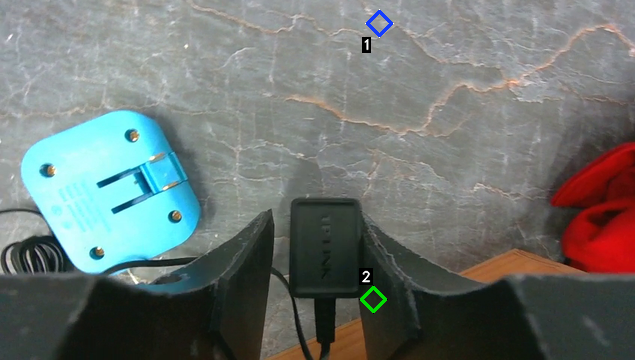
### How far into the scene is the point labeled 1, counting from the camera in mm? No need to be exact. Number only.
175

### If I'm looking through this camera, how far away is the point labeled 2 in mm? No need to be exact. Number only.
93

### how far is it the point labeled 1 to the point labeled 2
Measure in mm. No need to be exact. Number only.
146

